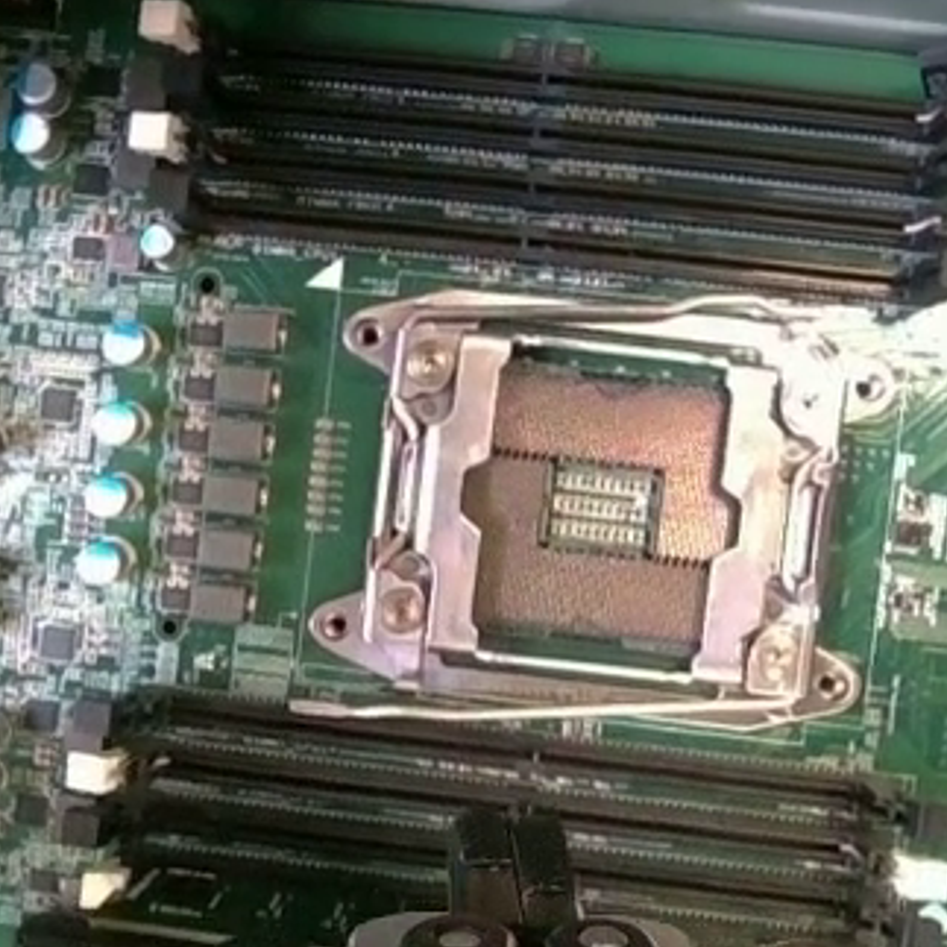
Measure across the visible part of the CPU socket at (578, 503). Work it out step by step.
Real size ≈ 8.2 cm
Opposite edges: (379, 486), (826, 526)
Apparent size = √((826 − 379)² + (526 − 486)²) = 449 px
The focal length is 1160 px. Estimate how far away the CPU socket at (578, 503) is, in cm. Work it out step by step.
Depth = focal length × real size ÷ apparent size = 1160 × 8.2 ÷ 449 = 21.2 cm
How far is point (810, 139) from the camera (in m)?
0.212
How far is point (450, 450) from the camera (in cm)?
21.1
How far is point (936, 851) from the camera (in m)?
0.202
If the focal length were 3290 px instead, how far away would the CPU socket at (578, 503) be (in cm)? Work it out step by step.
Depth = focal length × real size ÷ apparent size = 3290 × 8.2 ÷ 449 = 60.1 cm
